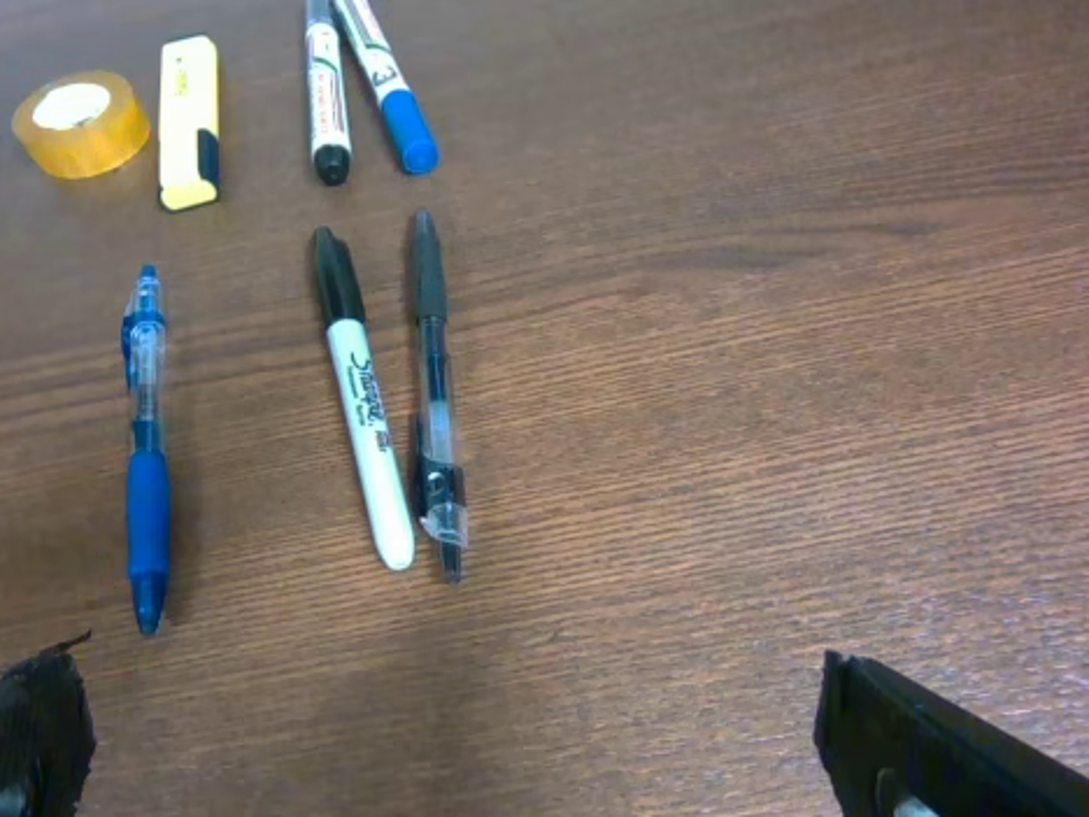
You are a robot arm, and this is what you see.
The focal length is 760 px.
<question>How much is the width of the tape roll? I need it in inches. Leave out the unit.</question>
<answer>2.0</answer>
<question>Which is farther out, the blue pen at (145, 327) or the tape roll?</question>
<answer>tape roll</answer>
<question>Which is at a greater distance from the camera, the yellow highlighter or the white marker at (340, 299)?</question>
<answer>yellow highlighter</answer>
